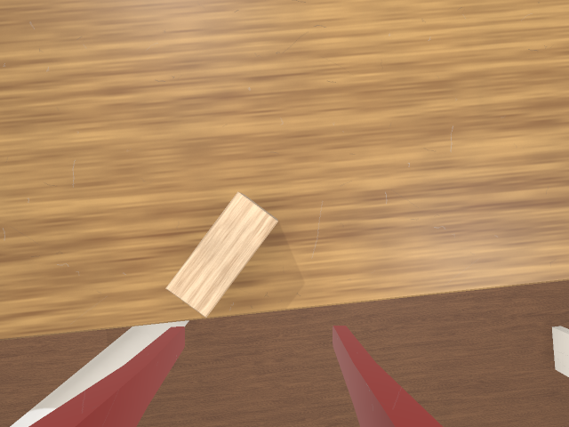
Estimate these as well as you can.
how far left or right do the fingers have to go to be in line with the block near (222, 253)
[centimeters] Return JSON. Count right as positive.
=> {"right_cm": -3.3}
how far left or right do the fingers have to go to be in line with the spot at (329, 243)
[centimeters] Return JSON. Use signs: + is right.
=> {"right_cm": 5.6}
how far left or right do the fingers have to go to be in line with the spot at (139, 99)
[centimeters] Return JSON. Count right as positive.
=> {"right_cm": -11.6}
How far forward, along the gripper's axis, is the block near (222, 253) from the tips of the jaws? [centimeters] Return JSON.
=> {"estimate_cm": 7.6}
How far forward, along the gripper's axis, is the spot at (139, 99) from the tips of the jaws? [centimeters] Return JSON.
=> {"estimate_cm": 12.1}
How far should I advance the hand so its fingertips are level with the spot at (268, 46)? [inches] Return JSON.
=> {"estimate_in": 4.8}
